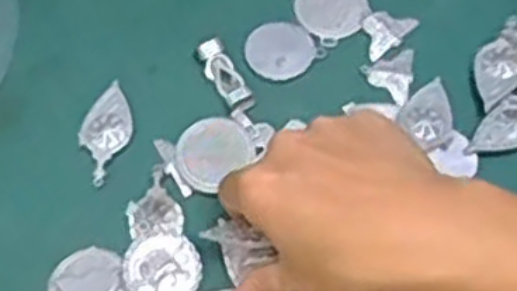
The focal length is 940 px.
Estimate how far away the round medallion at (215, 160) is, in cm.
48.2
